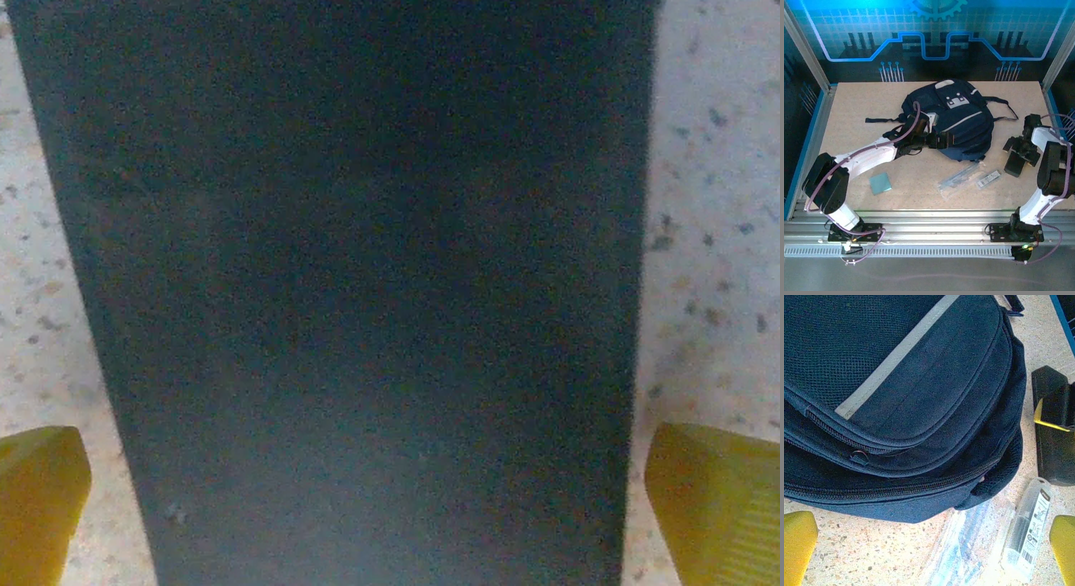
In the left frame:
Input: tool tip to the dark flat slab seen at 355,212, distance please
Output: 4.0 centimeters
